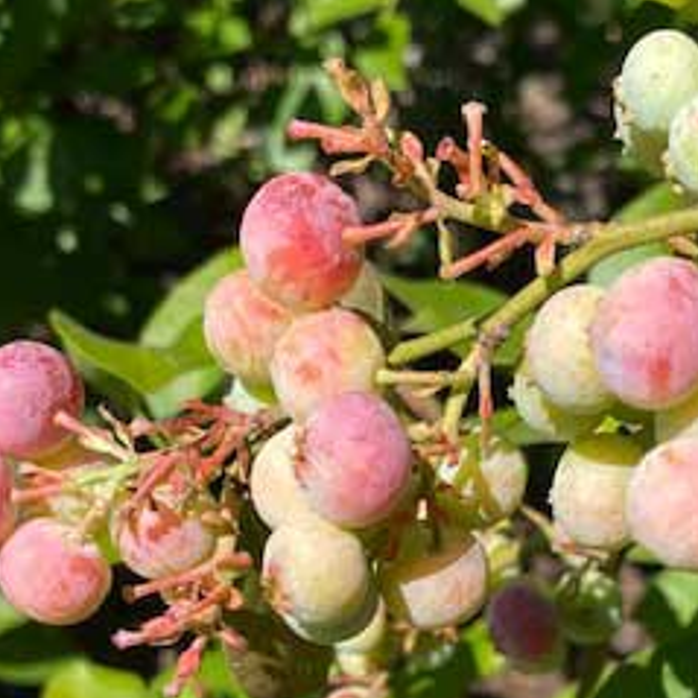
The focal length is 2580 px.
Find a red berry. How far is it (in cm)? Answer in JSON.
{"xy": [302, 240], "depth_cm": 23.3}
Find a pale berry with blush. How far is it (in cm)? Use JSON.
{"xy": [655, 334], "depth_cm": 22.1}
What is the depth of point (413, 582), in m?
0.244
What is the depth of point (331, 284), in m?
0.237
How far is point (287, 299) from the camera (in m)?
0.237
